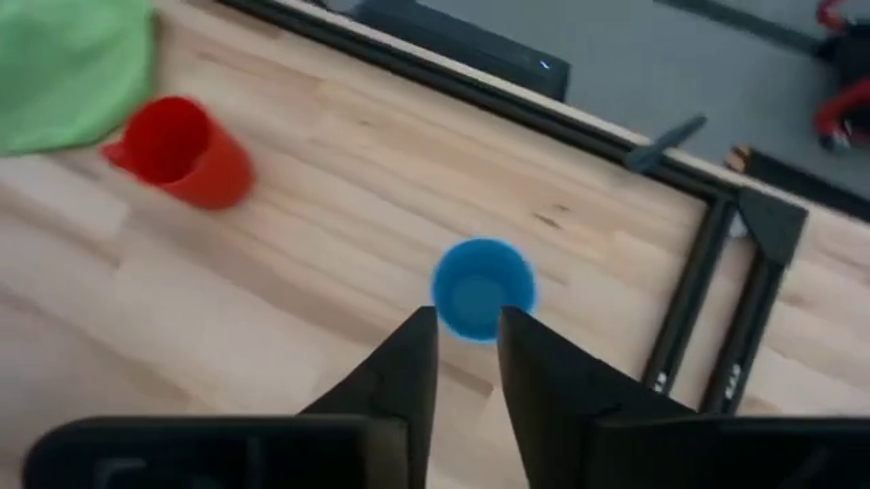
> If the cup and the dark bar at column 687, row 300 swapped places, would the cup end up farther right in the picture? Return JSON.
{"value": "yes"}
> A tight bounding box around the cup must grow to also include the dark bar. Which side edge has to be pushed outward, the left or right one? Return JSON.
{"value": "right"}
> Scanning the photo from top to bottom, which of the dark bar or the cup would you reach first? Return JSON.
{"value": "the cup"}
